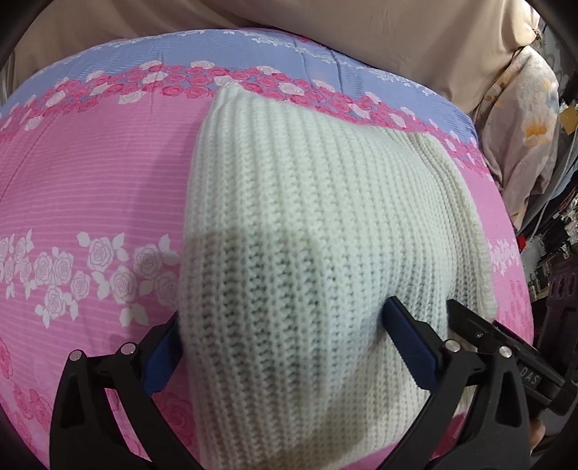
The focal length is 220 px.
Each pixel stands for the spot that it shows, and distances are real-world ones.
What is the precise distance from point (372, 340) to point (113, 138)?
0.870 ft

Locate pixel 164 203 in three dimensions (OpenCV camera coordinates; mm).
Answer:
(-90, -24, 146)

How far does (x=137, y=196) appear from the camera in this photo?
5.53 inches

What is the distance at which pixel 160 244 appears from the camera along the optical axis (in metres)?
0.13

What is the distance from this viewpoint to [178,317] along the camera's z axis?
88mm

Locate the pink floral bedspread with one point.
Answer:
(90,188)

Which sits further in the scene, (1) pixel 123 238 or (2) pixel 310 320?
(1) pixel 123 238

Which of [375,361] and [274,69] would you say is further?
[274,69]

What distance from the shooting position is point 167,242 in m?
0.14

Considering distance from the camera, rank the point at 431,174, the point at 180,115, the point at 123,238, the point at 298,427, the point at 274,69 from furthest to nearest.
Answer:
1. the point at 274,69
2. the point at 180,115
3. the point at 431,174
4. the point at 123,238
5. the point at 298,427

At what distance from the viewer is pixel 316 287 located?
0.09m

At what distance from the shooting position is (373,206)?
0.11 m

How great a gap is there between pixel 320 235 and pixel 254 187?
0.03 metres

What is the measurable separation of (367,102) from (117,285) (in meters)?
0.41

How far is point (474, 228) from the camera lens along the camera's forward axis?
12.5 centimetres

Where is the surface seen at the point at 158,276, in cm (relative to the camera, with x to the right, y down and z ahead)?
(-8.2, 2.6, 12.4)

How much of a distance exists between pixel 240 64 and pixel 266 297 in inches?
13.81

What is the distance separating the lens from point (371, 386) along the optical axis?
0.09 meters
